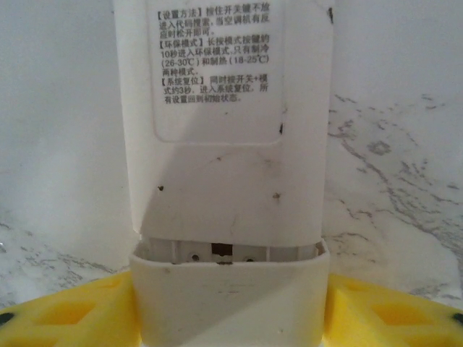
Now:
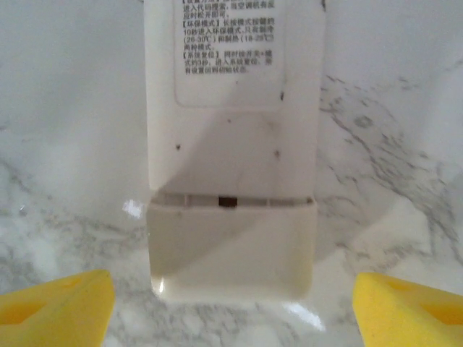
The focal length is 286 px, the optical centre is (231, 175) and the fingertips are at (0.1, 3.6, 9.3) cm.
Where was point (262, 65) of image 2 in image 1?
[256, 92]
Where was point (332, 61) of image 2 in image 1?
[341, 79]
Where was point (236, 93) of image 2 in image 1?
[226, 126]
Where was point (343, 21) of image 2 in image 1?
[355, 30]
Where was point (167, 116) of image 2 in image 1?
[146, 152]
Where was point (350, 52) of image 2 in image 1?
[363, 67]
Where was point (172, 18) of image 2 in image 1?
[147, 37]
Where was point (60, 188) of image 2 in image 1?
[40, 224]
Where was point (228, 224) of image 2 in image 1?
[224, 279]
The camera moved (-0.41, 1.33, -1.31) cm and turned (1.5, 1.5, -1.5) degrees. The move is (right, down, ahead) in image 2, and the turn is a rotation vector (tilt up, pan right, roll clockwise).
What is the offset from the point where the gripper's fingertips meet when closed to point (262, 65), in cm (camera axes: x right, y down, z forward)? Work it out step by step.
In image 1: (256, 92)
Lens distortion: small
With the camera's turn undone = (256, 92) rotated by (-1.5, -1.5, 1.5) degrees = (250, 101)
Disparity in y = 101 - 65 = 36 px
Pixels from centre = 101 - 175 = -74 px
Depth = (focal length · move down - pixels from centre · move ahead) / disparity = (286 · 1.33 - (-74) · (-1.31)) / 36 = (380.38 - 96.94) / 36 = 283.44 / 36 = 7.9 cm
Right of the camera = (x - centre x) · depth / focal length = (262 - 231) · 7.9 / 286 = 0.9 cm
Down from the camera = (y - centre y) · depth / focal length = (65 - 175) · 7.9 / 286 = -3.0 cm
Offset = (right, down, depth) - fingertips = (0.9, -3.0, 7.9) - (0.1, 3.6, 9.3) = (0.8, -6.6, -1.4) cm
Between the fingers? no
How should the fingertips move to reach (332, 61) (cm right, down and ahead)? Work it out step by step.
In image 1: (341, 79)
Lens distortion: small
With the camera's turn undone = (341, 79) rotated by (-1.5, -1.5, 1.5) degrees = (334, 91)
Disparity in y = 91 - 61 = 30 px
Pixels from centre = 91 - 175 = -84 px
Depth = (focal length · move down - pixels from centre · move ahead) / disparity = (286 · 1.33 - (-84) · (-1.31)) / 30 = (380.38 - 110.04) / 30 = 270.34 / 30 = 9.0 cm
Right of the camera = (x - centre x) · depth / focal length = (332 - 231) · 9.0 / 286 = 3.2 cm
Down from the camera = (y - centre y) · depth / focal length = (61 - 175) · 9.0 / 286 = -3.6 cm
Offset = (right, down, depth) - fingertips = (3.2, -3.6, 9.0) - (0.1, 3.6, 9.3) = (3.1, -7.2, -0.3) cm
Between the fingers? no
